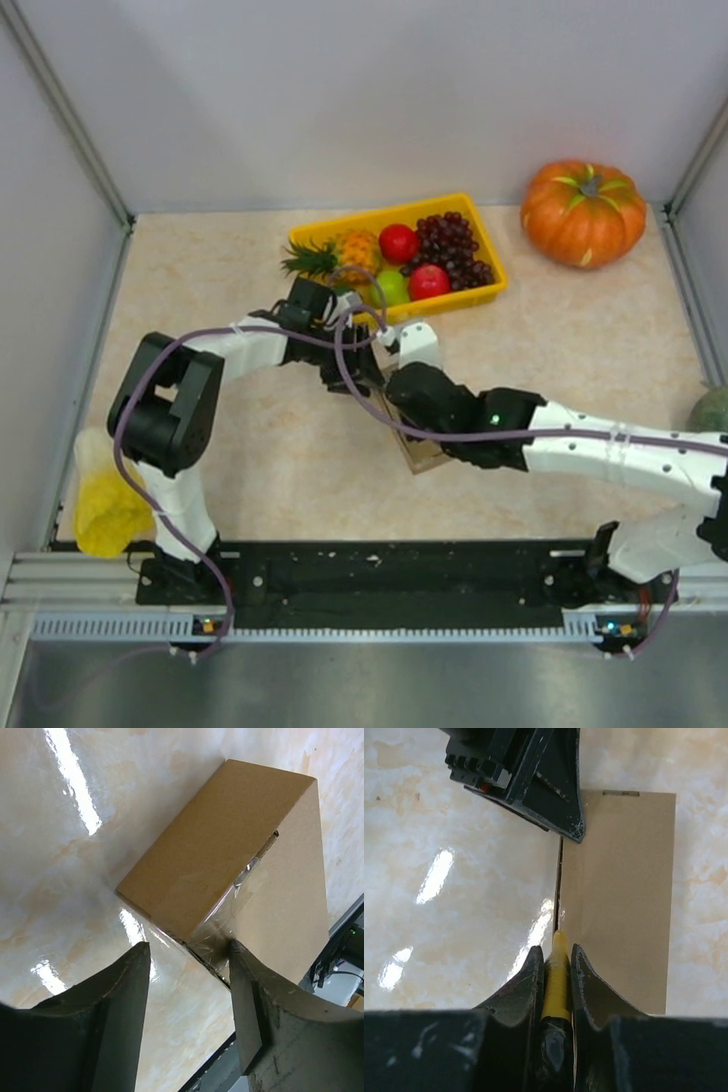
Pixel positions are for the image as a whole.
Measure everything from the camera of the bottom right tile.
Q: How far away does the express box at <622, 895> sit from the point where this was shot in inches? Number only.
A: 9.3
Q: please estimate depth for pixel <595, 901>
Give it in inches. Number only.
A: 9.4
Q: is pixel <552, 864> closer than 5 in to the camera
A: no
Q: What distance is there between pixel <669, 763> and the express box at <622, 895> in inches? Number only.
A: 6.1
